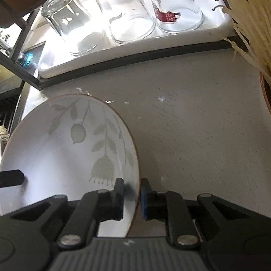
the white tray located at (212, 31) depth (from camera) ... 18.7 cm
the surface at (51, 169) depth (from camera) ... 19.8 cm
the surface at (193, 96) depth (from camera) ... 19.7 cm
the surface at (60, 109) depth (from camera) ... 19.2 cm
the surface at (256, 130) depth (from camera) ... 16.6 cm
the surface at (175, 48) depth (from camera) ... 21.1 cm
